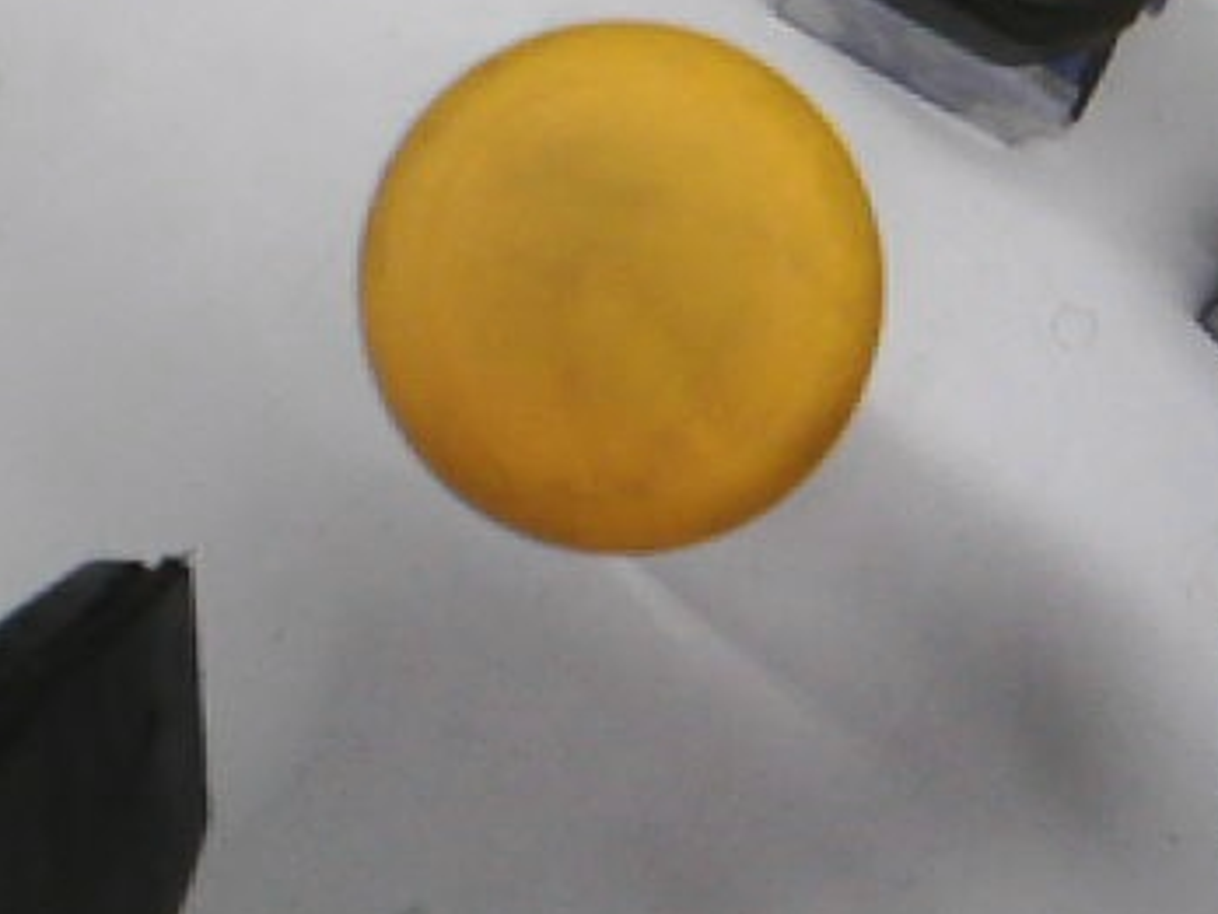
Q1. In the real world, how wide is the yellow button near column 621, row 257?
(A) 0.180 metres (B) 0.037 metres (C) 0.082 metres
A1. (B)

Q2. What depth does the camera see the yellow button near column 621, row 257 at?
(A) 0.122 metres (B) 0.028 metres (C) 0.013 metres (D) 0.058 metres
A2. (A)

